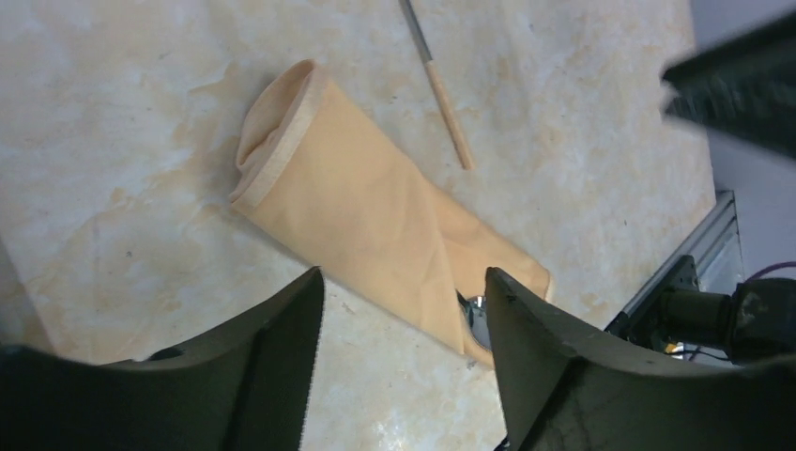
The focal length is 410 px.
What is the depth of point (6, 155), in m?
0.152
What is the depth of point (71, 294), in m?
0.164
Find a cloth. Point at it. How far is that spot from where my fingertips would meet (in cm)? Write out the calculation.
Where the fingertips would meet: pixel (404, 278), depth ≈ 14.9 cm
Cloth: pixel (332, 190), depth ≈ 20.1 cm
Ahead = object depth - fingertip depth = 20.1 - 14.9 = 5.2 cm
Right of the fingertips ≈ -3.6 cm
Down from the fingertips ≈ -3.7 cm
Total distance = sqrt(ahead^2 + right^2 + down^2) = sqrt(5.2^2 + (-3.6)^2 + (-3.7)^2) = 7.3 cm
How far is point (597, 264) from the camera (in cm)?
40.9
